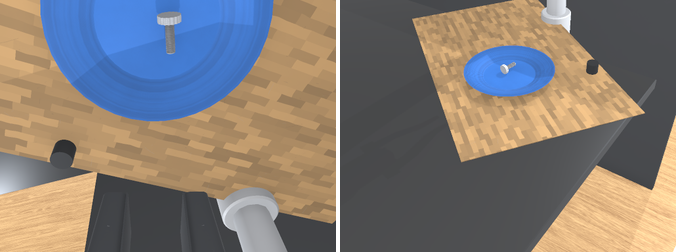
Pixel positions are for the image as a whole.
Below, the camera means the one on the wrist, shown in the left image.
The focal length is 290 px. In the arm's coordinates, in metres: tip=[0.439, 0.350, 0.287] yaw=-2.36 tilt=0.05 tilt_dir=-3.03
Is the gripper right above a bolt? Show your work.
Bolt: at (169, 27)
Where the gripper would land: (144, 33)
Gap right in the image ≈ 0.025 m
Gap up in the image ≈ 0.009 m
Image right, in the arm's axes = (cos(yaw), sin(yaw)) = (cos(-2.36), sin(-2.36)) = (-0.710, -0.704)
Image up, in the arm's axes = (-sin(yaw), cos(yaw)) = (0.704, -0.710)
Move = gap right × image right + gap up × image up = 0.025 × (-0.710, -0.704) + 0.009 × (0.704, -0.710) = (-0.011, -0.024) m
Goal = tip + move = (0.439, 0.350) + (-0.011, -0.024) = (0.428, 0.326) m
Distance to move = √((-0.011)² + (-0.024)²) = 0.026 m
Lined up (within 0.02 m)? 0.026 ≥ 0.02, so no
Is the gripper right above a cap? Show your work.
Cap: at (63, 154)
Where the gripper would land: (144, 33)
Gap right in the image ≈ -0.107 m
Gap up in the image ≈ -0.143 m
Image right, in the arm's axes = (cos(yaw), sin(yaw)) = (cos(-2.36), sin(-2.36)) = (-0.710, -0.704)
Image up, in the arm's axes = (-sin(yaw), cos(yaw)) = (0.704, -0.710)
Move = gap right × image right + gap up × image up = -0.107 × (-0.710, -0.704) + (-0.143) × (0.704, -0.710) = (-0.025, 0.177) m
Goal = tip + move = (0.439, 0.350) + (-0.025, 0.177) = (0.414, 0.527) m
Distance to move = √((-0.025)² + 0.177²) = 0.179 m
Lined up (within 0.02 m)? 0.179 ≥ 0.02, so no
